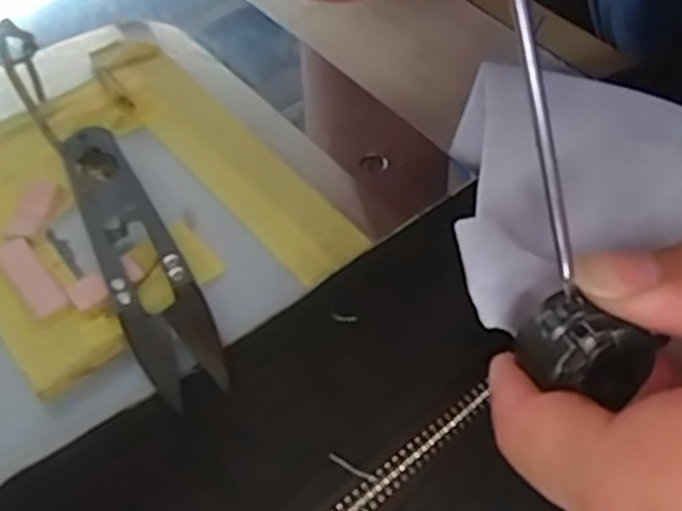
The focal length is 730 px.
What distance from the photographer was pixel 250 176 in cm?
24.5

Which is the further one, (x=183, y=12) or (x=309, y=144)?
(x=183, y=12)

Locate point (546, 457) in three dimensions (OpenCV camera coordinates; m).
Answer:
(0.037, 0.036, 0.128)

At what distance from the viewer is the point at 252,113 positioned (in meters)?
0.260

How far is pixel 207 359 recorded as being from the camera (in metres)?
0.203

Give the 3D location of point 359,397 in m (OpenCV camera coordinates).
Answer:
(0.005, 0.037, 0.192)

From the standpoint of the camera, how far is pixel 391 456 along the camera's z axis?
0.182 metres

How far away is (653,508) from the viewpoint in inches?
4.48

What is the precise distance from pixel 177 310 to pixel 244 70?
4.52 inches

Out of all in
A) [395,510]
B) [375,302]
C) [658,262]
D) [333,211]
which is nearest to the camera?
[658,262]

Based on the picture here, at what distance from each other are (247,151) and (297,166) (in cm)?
1.9

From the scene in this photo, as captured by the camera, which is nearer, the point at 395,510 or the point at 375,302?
the point at 395,510

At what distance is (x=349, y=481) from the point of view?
18.0 cm

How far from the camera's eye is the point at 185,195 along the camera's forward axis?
0.793ft

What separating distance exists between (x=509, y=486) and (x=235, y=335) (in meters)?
0.084

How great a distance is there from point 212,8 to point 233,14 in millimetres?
12

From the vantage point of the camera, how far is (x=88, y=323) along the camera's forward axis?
21.4 cm

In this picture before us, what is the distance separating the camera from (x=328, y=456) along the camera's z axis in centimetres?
18.5

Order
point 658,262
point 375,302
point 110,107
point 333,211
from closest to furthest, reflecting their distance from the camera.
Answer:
1. point 658,262
2. point 375,302
3. point 333,211
4. point 110,107

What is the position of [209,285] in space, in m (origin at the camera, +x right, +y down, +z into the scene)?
(-0.037, 0.009, 0.220)

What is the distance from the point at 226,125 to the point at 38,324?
0.089 meters

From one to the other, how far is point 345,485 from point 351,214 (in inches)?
3.35

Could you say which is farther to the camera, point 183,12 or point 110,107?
point 183,12
